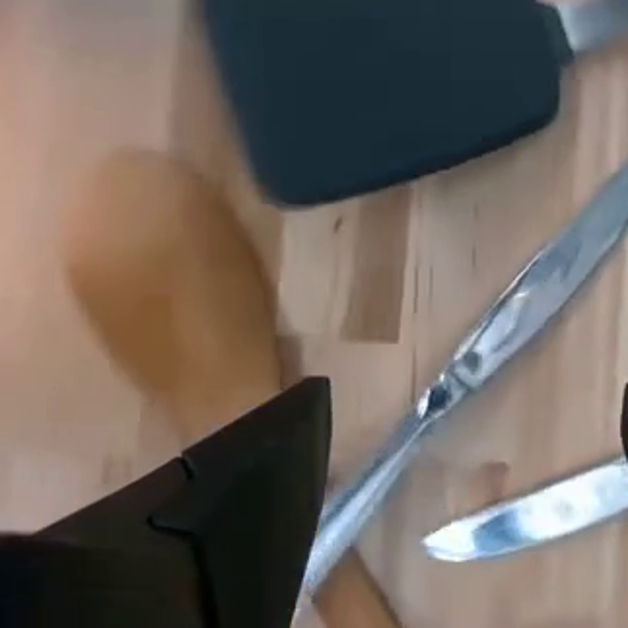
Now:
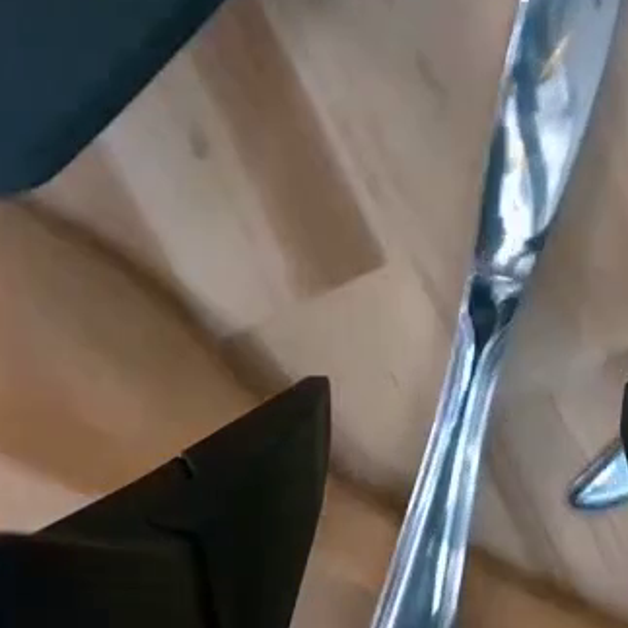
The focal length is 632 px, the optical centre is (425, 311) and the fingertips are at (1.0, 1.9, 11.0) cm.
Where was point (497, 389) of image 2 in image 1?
[419, 451]
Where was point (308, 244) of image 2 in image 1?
[363, 309]
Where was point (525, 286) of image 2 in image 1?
[466, 396]
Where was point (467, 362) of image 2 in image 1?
[413, 424]
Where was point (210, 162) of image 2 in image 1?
[337, 238]
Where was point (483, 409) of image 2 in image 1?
[405, 459]
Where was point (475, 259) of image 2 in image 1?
[448, 365]
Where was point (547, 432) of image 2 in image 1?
[431, 493]
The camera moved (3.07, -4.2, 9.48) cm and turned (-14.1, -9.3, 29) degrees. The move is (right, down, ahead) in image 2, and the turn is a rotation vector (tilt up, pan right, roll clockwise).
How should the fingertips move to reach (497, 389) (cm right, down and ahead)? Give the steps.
Same point in image 1: (419, 451)
Lens distortion: small
With the camera's turn undone = (419, 451) rotated by (14.1, 9.3, -29) degrees = (548, 260)
Parallax in y = 260 - 389 = -129 px
Pixels from centre = 260 - 311 = -51 px
Depth = (focal length * move down - pixels from centre * move ahead) / parallax = (632 * (-4.2) - (-51) * 9.48) / (-129) = (-2654.4 - (-483.48)) / (-129) = -2170.92 / (-129) = 16.8 cm
Right of the camera = (x - centre x) * depth / focal length = (497 - 425) * 16.8 / 632 = 1.9 cm
Down from the camera = (y - centre y) * depth / focal length = (389 - 311) * 16.8 / 632 = 2.1 cm
From the fingertips = (right, down, depth) - fingertips = (1.9, 2.1, 16.8) - (1.0, 1.9, 11.0) = (0.9, 0.2, 5.8) cm
Would the fingertips close on that exact spot? no
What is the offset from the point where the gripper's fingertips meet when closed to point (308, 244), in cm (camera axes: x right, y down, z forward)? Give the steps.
Same point in image 1: (363, 309)
Lens distortion: small
With the camera's turn undone = (363, 309) rotated by (14.1, 9.3, -29) degrees = (429, 162)
Parallax in x = 429 - 308 = 121 px
Pixels from centre = 429 - 425 = 4 px
Depth = (focal length * move right - pixels from centre * move ahead) / parallax = (632 * 3.07 - 4 * 9.48) / 121 = (1940.24 - 37.92) / 121 = 1902.32 / 121 = 15.7 cm
Right of the camera = (x - centre x) * depth / focal length = (308 - 425) * 15.7 / 632 = -2.9 cm
Down from the camera = (y - centre y) * depth / focal length = (244 - 311) * 15.7 / 632 = -1.7 cm
From the fingertips = (right, down, depth) - fingertips = (-2.9, -1.7, 15.7) - (1.0, 1.9, 11.0) = (-3.9, -3.6, 4.7) cm
Would the fingertips close on that exact spot? no
